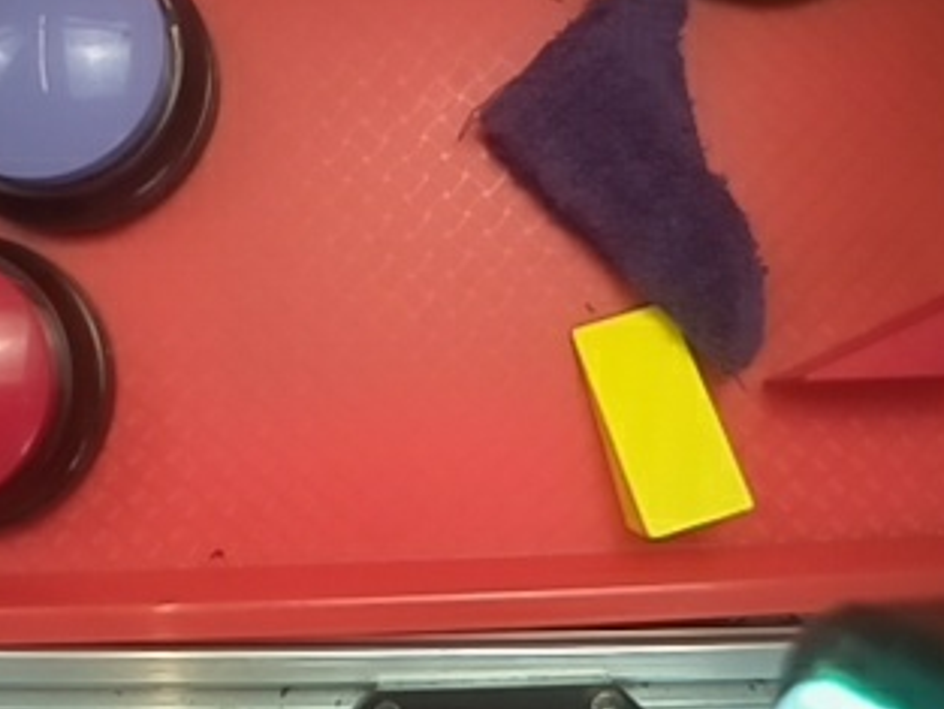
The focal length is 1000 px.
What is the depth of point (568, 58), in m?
0.279
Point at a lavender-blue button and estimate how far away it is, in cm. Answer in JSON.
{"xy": [55, 58], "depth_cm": 25.7}
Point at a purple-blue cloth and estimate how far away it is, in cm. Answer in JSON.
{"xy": [640, 158], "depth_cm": 27.6}
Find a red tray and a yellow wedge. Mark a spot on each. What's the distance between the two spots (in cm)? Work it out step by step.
Red tray: pixel (393, 550), depth ≈ 28.6 cm
Yellow wedge: pixel (655, 420), depth ≈ 27.6 cm
Gap across the image ≈ 8.2 cm
Depth gap = 28.6 - 27.6 = 1.0 cm
Distance = √(gap across the image² + depth gap²) = √(8.2² + 1.0²) = 8.3 cm
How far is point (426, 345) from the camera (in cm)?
28.8
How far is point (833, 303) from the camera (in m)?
0.293
